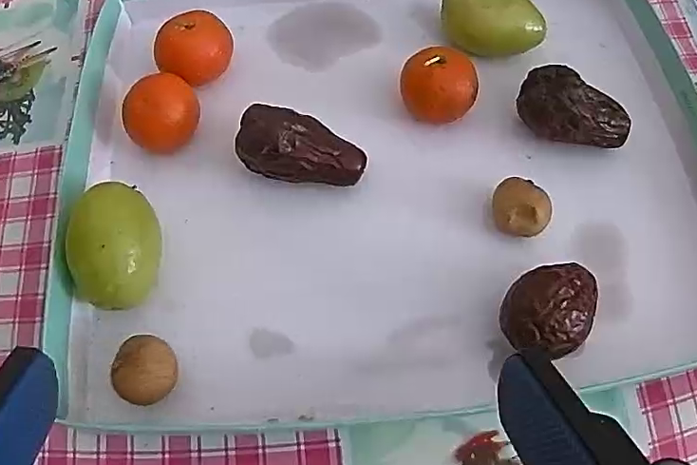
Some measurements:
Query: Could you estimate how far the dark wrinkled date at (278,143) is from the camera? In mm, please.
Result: 218
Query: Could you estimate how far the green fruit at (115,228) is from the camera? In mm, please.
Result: 202
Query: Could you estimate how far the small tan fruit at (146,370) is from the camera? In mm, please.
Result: 187
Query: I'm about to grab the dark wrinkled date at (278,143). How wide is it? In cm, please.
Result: 2.6
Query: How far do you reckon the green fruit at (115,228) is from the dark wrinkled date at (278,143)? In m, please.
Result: 0.068
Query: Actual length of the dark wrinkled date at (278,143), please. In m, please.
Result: 0.051
